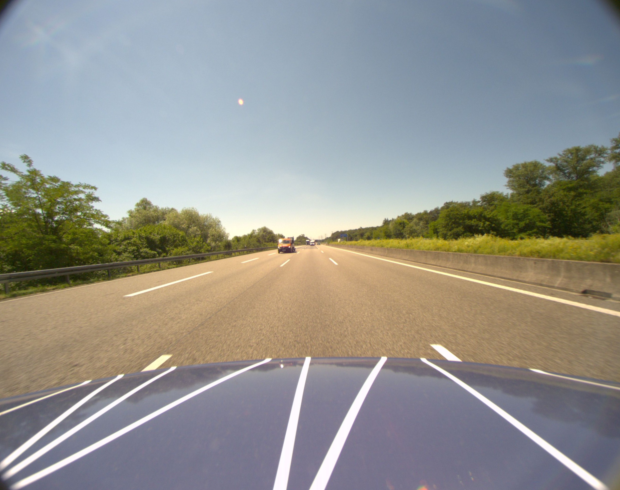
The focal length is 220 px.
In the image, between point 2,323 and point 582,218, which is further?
point 582,218

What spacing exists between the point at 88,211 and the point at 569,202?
87.7 m

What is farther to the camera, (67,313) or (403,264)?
(403,264)

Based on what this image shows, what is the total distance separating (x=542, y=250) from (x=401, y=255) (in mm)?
10510

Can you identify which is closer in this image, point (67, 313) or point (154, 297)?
point (67, 313)

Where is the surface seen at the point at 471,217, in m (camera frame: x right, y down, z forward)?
(36.54, -6.33, 51.27)

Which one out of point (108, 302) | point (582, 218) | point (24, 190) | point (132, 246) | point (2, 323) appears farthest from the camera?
point (582, 218)

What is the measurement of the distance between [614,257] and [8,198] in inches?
901

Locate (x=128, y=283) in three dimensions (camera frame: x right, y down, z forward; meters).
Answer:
(-8.74, 1.82, 10.68)

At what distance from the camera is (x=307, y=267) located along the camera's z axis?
1451 cm

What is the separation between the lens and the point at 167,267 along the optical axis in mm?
18961

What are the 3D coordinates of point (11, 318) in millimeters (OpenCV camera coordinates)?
(-7477, 1843, 5548)

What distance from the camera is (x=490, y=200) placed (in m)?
77.1

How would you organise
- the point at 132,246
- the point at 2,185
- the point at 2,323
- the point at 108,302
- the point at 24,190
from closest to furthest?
1. the point at 2,323
2. the point at 108,302
3. the point at 2,185
4. the point at 24,190
5. the point at 132,246

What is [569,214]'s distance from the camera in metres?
56.0

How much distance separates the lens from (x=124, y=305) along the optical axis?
255 inches

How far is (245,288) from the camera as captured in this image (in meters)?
8.28

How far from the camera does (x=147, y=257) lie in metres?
18.4

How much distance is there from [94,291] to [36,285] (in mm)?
3767

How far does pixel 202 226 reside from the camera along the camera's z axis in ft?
131

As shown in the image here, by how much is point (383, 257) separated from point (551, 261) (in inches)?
558

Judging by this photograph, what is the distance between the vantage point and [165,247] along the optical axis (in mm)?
21015

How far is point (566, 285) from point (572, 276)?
11.9 inches
